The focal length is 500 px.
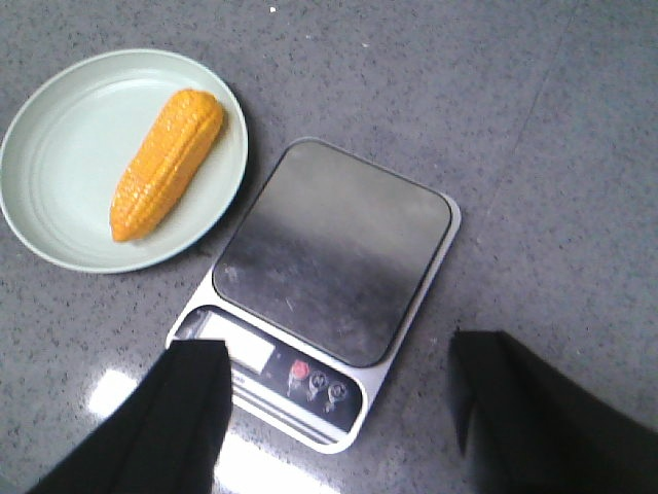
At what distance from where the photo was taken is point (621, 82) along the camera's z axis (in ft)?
1.427

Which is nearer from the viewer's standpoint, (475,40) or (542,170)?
(542,170)

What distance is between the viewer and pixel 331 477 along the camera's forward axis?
0.344 metres

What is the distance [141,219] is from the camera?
37.6cm

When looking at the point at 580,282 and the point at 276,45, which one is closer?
the point at 580,282

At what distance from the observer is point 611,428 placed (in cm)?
7.5

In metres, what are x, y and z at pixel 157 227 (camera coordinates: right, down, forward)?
(-0.133, -0.006, 0.403)

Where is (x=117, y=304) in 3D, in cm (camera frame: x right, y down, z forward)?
(-15.9, 5.3, 39.0)

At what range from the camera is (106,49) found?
47.0 cm

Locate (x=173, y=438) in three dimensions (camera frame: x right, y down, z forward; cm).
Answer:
(-2.4, 3.2, 8.0)

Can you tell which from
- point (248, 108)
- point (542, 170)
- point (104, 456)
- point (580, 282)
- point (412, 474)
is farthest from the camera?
point (248, 108)

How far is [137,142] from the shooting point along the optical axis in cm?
43.1

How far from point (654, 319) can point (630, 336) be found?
0.88 inches

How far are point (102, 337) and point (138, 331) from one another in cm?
2.7

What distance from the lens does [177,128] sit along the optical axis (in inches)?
15.21

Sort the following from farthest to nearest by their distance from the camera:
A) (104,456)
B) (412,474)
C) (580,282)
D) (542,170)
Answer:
(542,170), (580,282), (412,474), (104,456)

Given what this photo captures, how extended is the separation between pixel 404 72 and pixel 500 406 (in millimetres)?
400

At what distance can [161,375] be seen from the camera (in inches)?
3.80

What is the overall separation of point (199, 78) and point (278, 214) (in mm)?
149

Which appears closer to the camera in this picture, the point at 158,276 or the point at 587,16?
the point at 158,276

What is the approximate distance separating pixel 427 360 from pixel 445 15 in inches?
12.17

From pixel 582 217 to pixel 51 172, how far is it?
16.91 inches

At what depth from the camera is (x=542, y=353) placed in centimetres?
36.5
